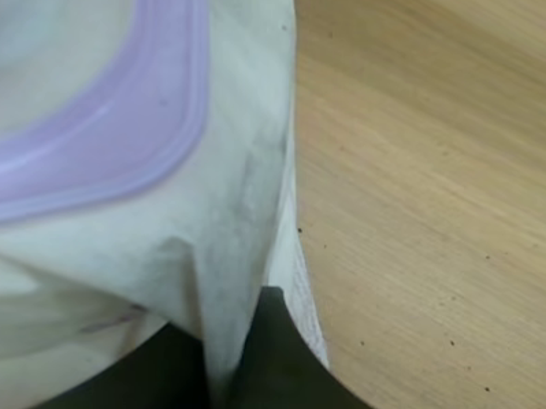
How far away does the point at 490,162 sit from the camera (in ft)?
0.67

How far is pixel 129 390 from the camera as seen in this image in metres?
0.08

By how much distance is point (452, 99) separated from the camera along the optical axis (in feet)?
0.71

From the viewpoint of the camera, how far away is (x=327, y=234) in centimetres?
17.8

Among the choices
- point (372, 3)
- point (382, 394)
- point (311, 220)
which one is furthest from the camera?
point (372, 3)

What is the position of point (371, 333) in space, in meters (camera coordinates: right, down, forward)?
(0.031, 0.040, 0.165)

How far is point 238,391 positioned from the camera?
0.08 metres

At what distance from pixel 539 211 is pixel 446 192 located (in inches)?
1.50

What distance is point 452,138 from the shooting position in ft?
0.68

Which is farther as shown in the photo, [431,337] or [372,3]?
[372,3]

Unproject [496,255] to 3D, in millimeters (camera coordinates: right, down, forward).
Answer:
(79, 18, 185)

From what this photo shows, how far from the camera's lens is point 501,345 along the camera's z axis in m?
0.17

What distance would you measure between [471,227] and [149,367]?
138 mm

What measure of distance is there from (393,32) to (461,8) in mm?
42

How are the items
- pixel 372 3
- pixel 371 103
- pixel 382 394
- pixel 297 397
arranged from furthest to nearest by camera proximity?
pixel 372 3
pixel 371 103
pixel 382 394
pixel 297 397

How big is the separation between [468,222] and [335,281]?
2.24 inches

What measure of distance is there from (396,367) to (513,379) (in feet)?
0.13

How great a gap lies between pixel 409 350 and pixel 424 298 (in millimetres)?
19

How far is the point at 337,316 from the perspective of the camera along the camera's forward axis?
0.17 m

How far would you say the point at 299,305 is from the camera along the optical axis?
0.16 m

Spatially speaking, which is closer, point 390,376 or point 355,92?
point 390,376

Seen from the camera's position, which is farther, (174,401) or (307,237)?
(307,237)

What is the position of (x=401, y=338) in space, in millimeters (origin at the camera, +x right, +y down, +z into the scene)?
(40, 42, 165)
